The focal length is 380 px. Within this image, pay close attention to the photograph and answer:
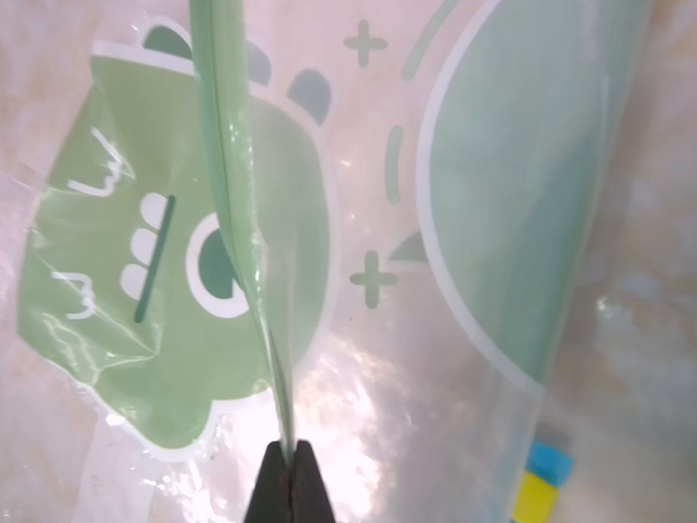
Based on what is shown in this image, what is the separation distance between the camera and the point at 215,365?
0.15 m

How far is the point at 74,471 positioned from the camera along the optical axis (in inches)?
7.59

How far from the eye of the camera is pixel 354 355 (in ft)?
0.44

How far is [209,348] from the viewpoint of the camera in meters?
0.15

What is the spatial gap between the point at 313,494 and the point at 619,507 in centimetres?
9.0

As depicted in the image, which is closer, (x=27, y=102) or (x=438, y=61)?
(x=438, y=61)

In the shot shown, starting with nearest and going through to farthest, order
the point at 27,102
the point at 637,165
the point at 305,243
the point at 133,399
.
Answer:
the point at 637,165 → the point at 305,243 → the point at 133,399 → the point at 27,102

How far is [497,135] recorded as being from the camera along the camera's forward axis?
0.391ft

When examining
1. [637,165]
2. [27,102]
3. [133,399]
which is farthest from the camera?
[27,102]

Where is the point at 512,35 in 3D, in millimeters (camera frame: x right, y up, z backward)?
(48, 63, -118)

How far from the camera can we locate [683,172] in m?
0.11

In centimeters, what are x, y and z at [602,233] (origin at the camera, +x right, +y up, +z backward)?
(6.8, 0.7, -11.4)

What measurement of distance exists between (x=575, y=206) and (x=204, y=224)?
13.0 cm

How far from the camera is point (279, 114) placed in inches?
5.64

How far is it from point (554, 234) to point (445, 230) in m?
0.03

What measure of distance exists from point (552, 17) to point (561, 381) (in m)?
0.10

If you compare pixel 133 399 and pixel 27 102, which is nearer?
pixel 133 399

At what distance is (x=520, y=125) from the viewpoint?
0.385ft

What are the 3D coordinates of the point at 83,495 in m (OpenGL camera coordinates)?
(-0.146, -0.120, -0.191)

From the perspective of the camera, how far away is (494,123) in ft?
0.39

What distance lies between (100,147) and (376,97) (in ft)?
0.48

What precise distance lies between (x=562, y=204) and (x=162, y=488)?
0.20 meters

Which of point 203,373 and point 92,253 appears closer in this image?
point 203,373
